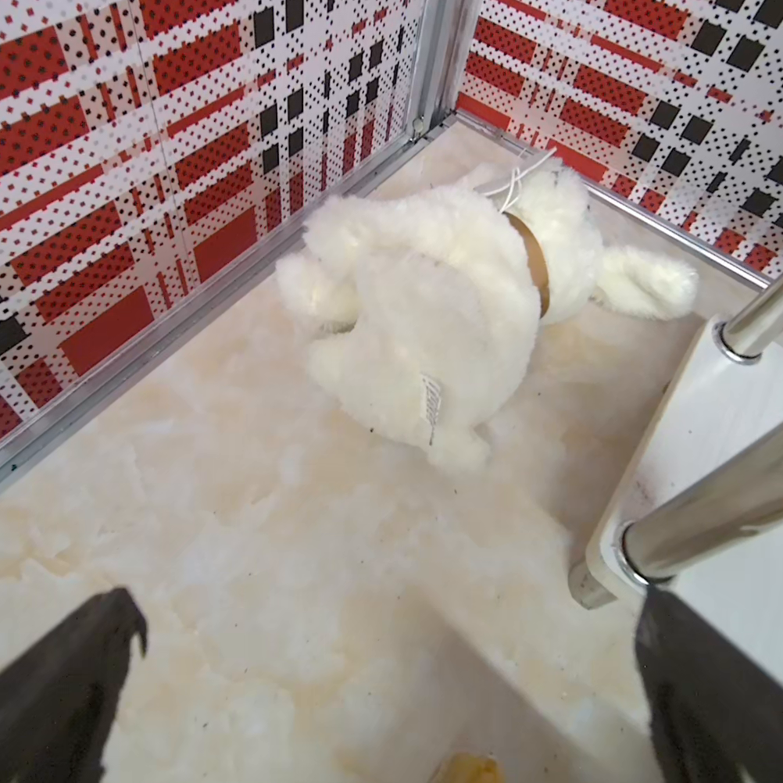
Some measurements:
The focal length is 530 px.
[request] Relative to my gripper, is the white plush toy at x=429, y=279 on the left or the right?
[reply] Right.
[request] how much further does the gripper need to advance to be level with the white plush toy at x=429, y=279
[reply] 0.19 metres.
